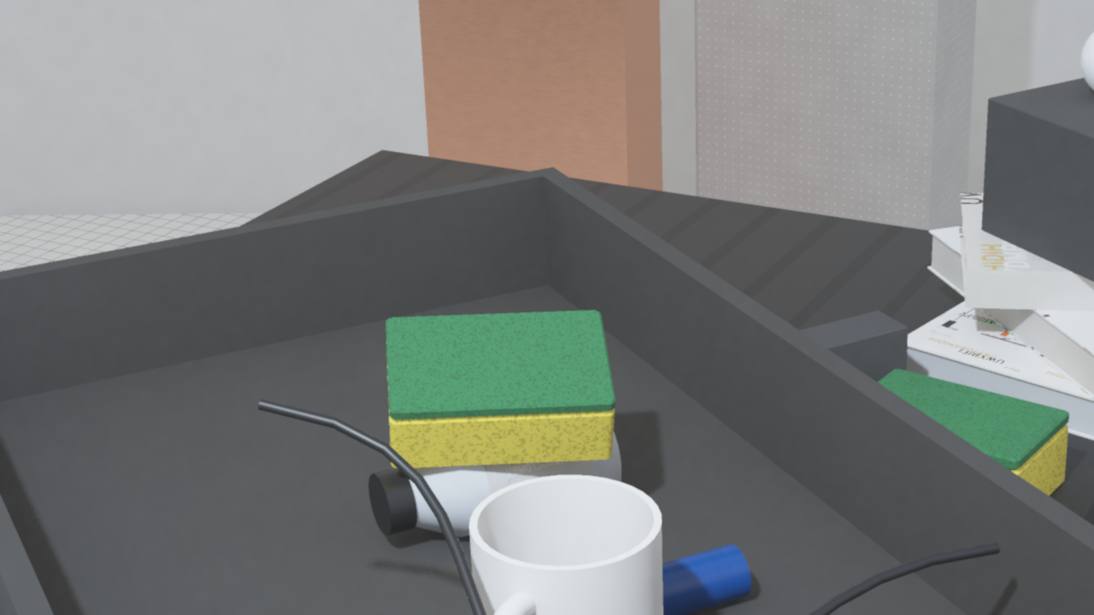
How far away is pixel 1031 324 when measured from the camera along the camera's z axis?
3.479 feet

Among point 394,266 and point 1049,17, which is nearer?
point 394,266

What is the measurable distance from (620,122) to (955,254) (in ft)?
3.388

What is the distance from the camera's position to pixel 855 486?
92.6 centimetres

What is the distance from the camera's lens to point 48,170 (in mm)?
3438

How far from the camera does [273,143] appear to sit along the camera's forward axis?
3386 mm

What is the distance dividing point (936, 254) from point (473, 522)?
48.0 centimetres

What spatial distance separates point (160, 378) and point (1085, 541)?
55.7 centimetres

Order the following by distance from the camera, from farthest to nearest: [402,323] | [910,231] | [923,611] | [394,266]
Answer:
[910,231] → [394,266] → [402,323] → [923,611]

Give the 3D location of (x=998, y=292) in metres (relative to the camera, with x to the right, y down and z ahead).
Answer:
(0.242, -0.008, 1.051)

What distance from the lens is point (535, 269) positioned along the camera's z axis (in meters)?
1.217

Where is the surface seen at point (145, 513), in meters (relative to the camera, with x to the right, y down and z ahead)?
(-0.199, 0.102, 0.972)

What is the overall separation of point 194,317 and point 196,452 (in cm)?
12.3

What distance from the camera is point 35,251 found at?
10.854ft

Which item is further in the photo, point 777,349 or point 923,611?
point 777,349

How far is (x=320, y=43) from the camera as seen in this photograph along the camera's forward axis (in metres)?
3.309

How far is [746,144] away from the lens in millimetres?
2503
